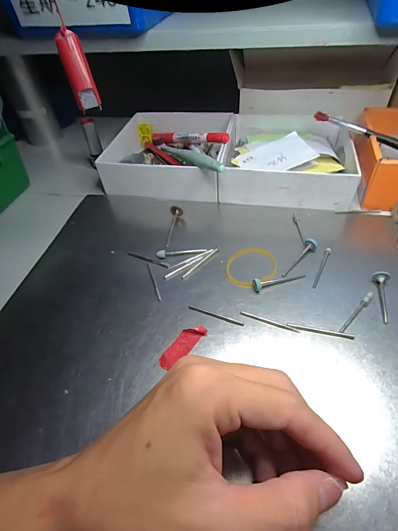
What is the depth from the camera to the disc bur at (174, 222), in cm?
29.2
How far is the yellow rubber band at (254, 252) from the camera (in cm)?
25.5
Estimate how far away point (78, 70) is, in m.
0.198
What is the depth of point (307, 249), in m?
0.246
